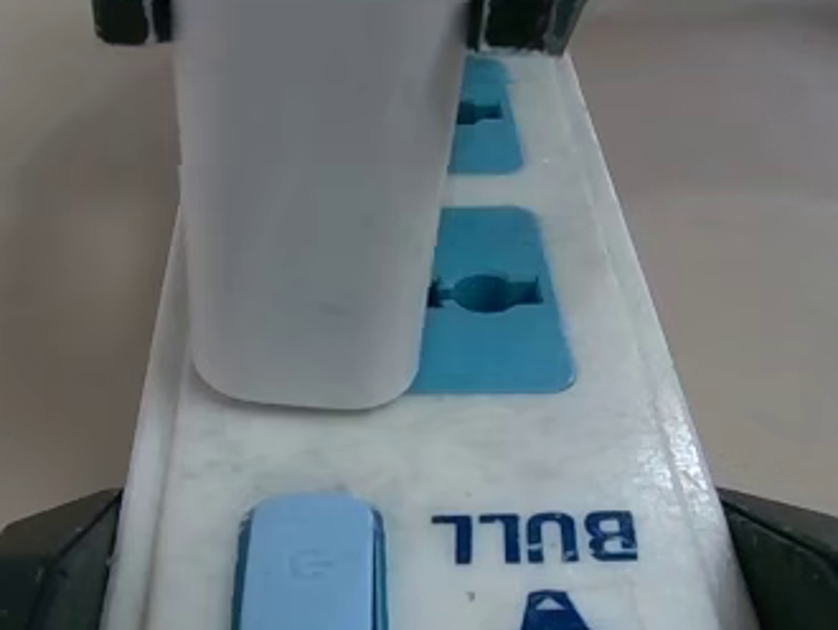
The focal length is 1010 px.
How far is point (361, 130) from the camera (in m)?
0.078
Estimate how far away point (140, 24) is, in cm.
7.2
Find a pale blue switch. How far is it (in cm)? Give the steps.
Position in the image: (308, 539)
Edges: (240, 590), (374, 593)
Size in the image = √((374 − 240)² + (593 − 590)²) = 134 px
Actual size ≈ 1.1 cm
Depth = focal length × actual size ÷ size in the image = 1010 × 1.1 ÷ 134 = 8.3 cm
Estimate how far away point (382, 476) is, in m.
0.099
